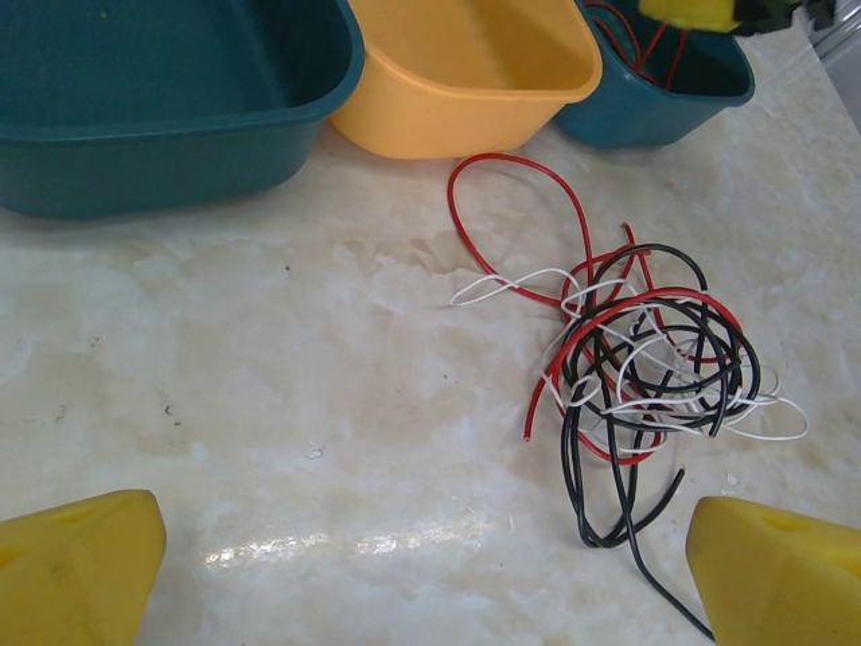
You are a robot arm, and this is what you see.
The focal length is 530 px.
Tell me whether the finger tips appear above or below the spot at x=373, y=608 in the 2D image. above
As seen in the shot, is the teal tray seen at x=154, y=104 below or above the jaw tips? above
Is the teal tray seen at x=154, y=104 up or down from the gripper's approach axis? up
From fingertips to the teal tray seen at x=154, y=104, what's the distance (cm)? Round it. approximately 23 centimetres
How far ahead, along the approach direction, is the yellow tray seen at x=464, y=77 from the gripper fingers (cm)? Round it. approximately 31 centimetres
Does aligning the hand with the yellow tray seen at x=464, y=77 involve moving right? yes
